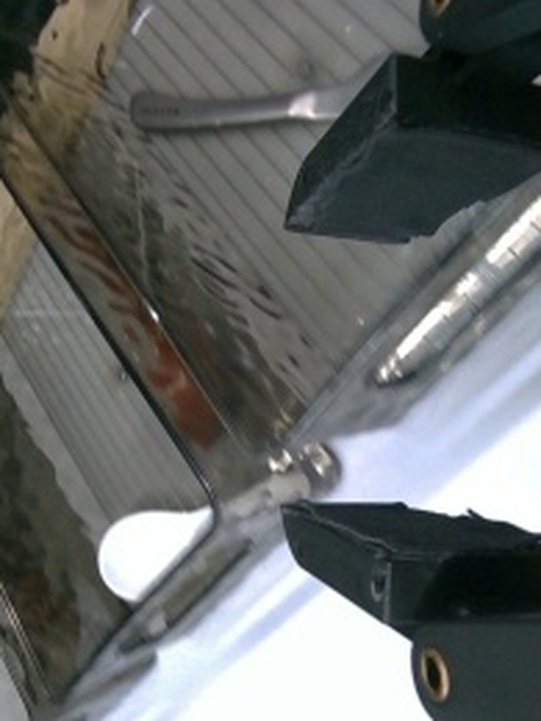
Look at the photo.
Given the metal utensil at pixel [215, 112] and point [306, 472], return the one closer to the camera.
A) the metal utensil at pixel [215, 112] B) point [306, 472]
B)
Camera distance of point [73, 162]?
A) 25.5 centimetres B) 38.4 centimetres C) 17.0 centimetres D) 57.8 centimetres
A)
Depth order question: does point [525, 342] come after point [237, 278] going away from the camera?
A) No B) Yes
A)
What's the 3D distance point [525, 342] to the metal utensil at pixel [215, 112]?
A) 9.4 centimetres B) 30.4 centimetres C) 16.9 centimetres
C)
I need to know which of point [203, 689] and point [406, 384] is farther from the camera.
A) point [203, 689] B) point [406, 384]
A)
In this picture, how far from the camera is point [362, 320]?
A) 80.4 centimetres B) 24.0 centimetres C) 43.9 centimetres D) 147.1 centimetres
B)
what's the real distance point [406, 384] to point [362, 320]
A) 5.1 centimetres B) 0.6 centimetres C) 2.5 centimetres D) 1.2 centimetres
A)
